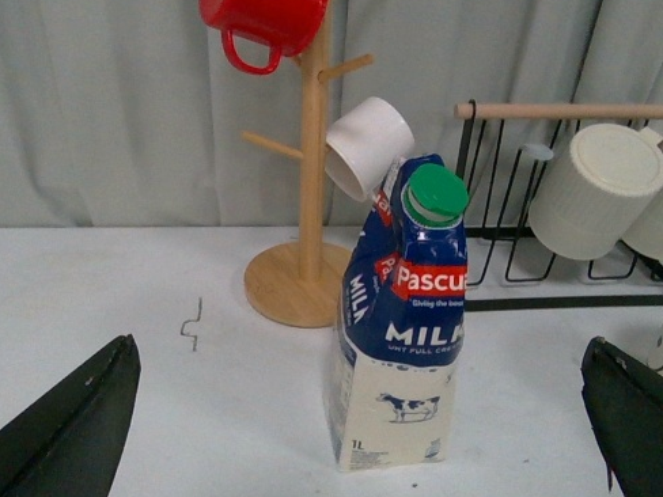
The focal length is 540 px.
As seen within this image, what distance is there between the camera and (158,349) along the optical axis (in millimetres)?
452

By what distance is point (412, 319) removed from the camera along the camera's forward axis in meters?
0.285

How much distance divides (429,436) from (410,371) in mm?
74

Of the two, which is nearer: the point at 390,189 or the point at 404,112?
the point at 390,189

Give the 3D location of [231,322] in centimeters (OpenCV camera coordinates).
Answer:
(-9.0, 6.6, 48.7)

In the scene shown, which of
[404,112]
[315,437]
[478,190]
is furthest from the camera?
[478,190]

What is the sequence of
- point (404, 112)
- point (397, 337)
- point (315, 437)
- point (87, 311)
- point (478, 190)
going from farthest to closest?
point (478, 190)
point (404, 112)
point (87, 311)
point (315, 437)
point (397, 337)

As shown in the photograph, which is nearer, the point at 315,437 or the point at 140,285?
the point at 315,437

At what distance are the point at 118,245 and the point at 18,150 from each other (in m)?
0.139

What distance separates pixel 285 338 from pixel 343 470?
13.5cm

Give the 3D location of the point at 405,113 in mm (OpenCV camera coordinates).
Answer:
(72, -133, 531)

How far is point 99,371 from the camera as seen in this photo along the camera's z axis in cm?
8.5

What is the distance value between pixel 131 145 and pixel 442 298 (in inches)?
14.85

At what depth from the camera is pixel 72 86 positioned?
1.558 feet

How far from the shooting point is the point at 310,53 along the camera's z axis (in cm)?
39.5

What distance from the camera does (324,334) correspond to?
18.89 inches

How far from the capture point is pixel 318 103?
41.9cm

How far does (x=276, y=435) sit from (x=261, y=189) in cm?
27.4

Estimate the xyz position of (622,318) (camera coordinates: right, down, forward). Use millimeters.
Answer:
(272, 65, 523)

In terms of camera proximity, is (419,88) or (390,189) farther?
(419,88)

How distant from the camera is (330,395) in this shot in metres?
0.401

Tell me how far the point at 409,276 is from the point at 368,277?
0.059 metres

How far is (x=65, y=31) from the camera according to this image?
44.4cm
